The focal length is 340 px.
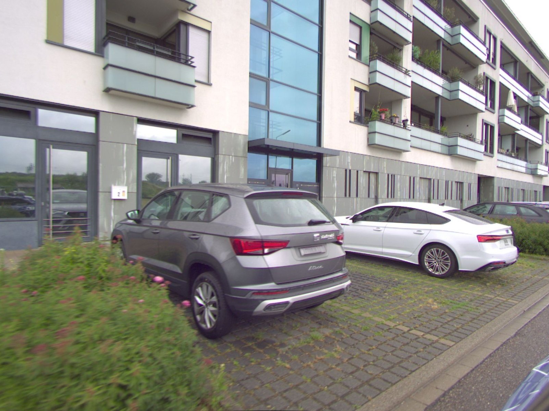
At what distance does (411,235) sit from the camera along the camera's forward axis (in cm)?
709

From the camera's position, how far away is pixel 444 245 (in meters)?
6.58

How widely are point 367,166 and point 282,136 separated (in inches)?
212

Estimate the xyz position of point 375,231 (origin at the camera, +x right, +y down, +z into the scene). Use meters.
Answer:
(2.27, 0.56, 7.68)

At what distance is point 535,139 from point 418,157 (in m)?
27.2

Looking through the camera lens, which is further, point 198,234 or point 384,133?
point 384,133

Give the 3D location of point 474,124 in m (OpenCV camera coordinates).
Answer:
(15.17, -5.90, 26.02)

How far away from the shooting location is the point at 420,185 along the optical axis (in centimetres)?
1992

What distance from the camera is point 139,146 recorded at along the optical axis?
9.38 meters

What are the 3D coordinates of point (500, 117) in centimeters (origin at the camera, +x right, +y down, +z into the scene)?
(1902, -718, 2894)

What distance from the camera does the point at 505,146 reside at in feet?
99.4

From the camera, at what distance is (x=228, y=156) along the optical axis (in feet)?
36.4

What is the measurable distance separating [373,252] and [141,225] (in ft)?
16.8

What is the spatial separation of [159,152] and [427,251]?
743 centimetres

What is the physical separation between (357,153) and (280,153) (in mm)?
4639

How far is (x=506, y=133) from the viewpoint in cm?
3397

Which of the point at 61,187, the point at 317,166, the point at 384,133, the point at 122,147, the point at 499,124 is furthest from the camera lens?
the point at 499,124

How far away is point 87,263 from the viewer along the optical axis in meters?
6.42

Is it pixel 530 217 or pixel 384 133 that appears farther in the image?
pixel 384 133

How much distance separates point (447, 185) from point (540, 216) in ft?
37.8

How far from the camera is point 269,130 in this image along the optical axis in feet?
41.0

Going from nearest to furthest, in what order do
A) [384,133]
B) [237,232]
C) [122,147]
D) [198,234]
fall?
[237,232] < [198,234] < [122,147] < [384,133]

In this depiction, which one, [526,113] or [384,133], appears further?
[526,113]
